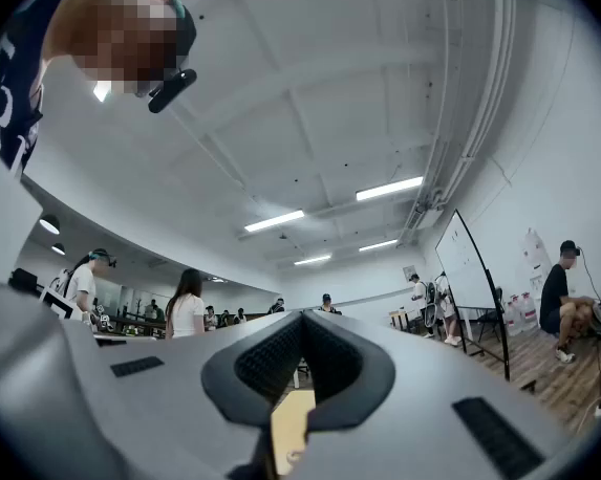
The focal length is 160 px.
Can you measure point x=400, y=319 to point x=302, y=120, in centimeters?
around 648 centimetres

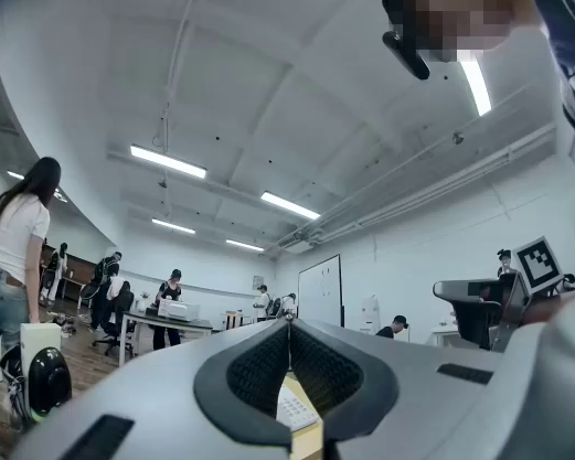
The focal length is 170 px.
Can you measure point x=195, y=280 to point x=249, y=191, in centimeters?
around 403 centimetres

